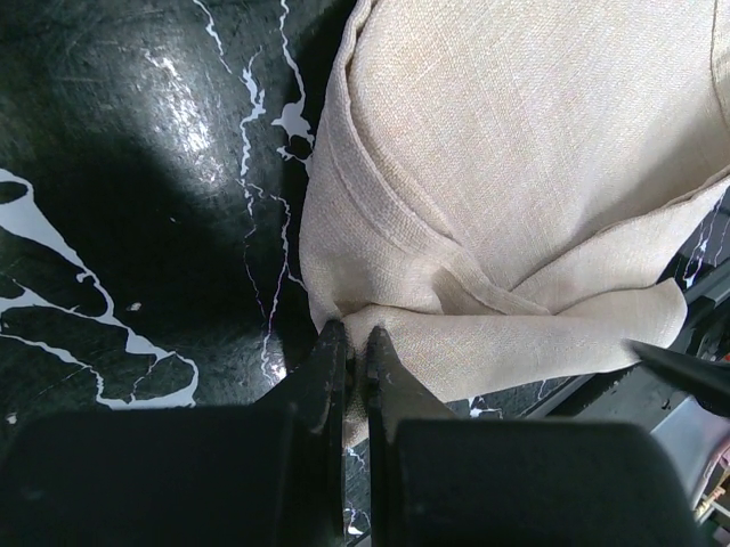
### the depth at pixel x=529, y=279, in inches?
7.9 in

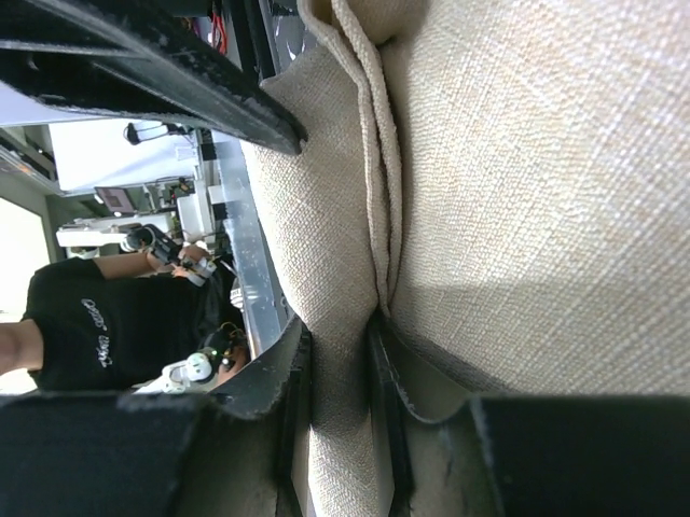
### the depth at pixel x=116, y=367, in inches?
31.4 in

